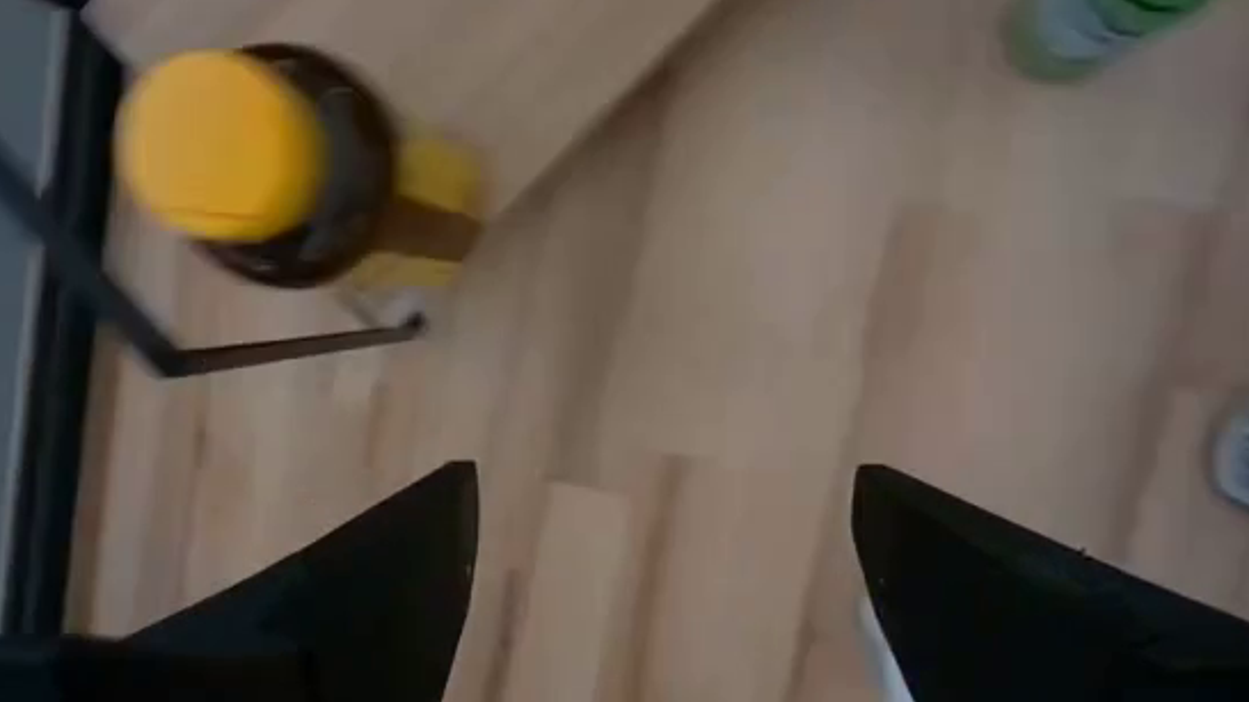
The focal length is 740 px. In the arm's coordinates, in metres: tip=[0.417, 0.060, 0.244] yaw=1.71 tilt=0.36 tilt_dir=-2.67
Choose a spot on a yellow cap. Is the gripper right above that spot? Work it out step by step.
Yellow cap: pixel (255, 165)
Spot straight below the gripper: (700, 411)
Offset right in the image ≈ -0.109 m
Offset up in the image ≈ 0.072 m
Image right, in the arm's axes = (cos(yaw), sin(yaw)) = (cos(1.71), sin(1.71)) = (-0.139, 0.990)
Image up, in the arm's axes = (-sin(yaw), cos(yaw)) = (-0.990, -0.139)
Move = offset right × image right + offset up × image up = -0.109 × (-0.139, 0.990) + 0.072 × (-0.990, -0.139) = (-0.056, -0.118) m
New position = tip + move = (0.417, 0.060) + (-0.056, -0.118) = (0.361, -0.058) m
Distance to move = √((-0.056)² + (-0.118)²) = 0.131 m
Lined up (within 0.02 m)? 0.131 ≥ 0.02, so no
